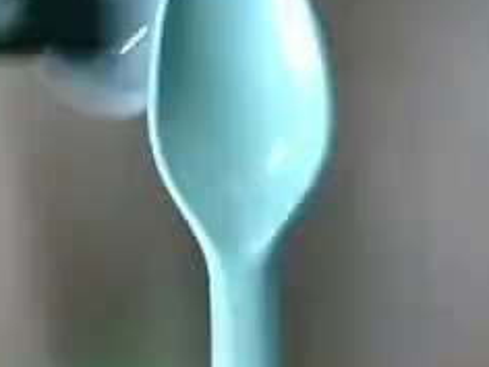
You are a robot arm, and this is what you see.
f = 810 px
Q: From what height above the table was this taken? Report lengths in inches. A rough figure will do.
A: 15
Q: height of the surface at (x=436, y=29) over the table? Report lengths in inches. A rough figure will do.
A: 0
